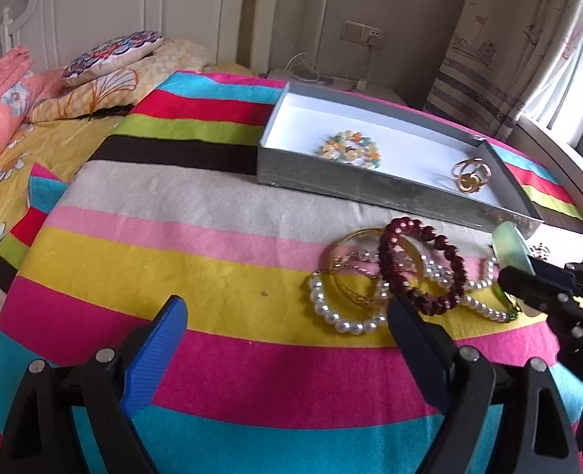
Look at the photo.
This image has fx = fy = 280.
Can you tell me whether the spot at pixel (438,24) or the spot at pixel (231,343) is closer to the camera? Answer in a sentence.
The nearer one is the spot at pixel (231,343).
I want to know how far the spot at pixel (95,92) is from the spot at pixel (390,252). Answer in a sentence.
It comes to 83.8 cm.
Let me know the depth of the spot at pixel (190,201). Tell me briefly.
Close to 18.4 cm.
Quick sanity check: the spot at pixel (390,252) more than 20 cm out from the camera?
No.
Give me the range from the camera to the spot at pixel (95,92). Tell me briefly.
Close to 55.0 cm.
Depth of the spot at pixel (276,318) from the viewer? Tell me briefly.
13.9 cm or so.
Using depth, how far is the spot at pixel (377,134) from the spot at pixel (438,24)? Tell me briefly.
98.0 cm or so.
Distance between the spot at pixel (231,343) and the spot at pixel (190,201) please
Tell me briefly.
10.5 cm or so.
